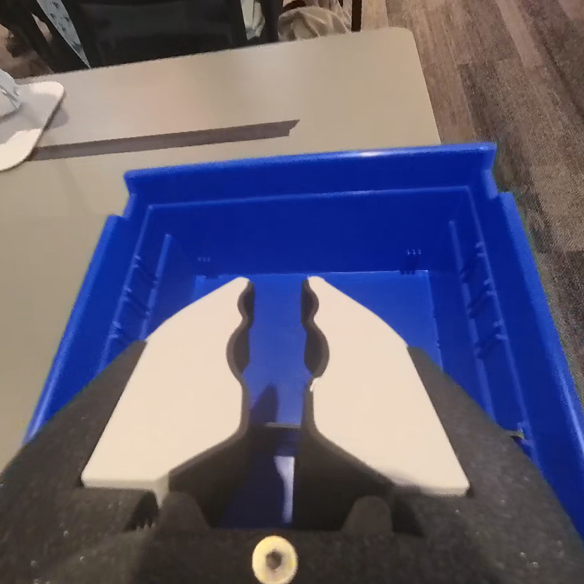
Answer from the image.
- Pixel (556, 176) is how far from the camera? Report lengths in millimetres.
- 1276 mm
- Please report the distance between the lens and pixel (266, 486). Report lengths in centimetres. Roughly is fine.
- 22 cm
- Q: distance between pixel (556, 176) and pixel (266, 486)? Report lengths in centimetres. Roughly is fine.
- 147 cm
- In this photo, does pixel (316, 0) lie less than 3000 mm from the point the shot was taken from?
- yep
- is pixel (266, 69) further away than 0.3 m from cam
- yep
